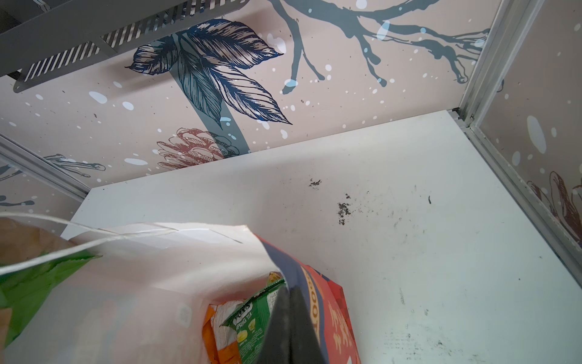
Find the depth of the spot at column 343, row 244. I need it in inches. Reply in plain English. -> Roughly 14.9 inches from the viewpoint.
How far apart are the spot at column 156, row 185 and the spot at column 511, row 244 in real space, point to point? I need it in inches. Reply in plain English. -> That's roughly 32.0 inches.
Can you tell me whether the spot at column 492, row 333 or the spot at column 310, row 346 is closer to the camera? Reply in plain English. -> The spot at column 310, row 346 is closer.
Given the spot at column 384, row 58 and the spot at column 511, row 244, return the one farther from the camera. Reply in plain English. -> I'd go with the spot at column 384, row 58.
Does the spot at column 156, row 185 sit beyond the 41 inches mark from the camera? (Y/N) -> N
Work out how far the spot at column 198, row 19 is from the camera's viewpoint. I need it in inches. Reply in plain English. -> Around 9.8 inches.
